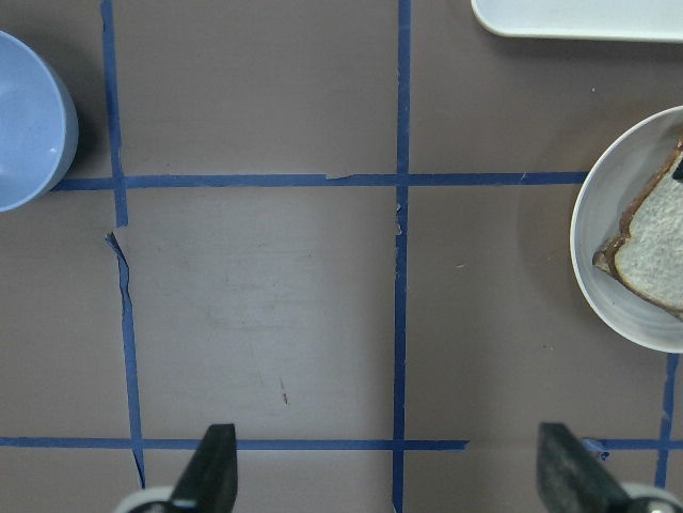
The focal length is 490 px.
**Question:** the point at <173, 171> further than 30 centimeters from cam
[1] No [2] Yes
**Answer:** 2

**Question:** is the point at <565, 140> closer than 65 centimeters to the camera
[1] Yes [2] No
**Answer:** 1

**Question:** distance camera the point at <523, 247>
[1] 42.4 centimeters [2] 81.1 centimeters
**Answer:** 1

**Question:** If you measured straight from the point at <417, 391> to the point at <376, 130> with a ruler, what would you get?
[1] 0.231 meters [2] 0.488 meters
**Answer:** 1

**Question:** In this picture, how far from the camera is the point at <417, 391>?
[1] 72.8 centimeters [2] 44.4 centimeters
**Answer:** 2

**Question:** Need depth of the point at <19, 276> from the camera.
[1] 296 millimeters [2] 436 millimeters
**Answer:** 2

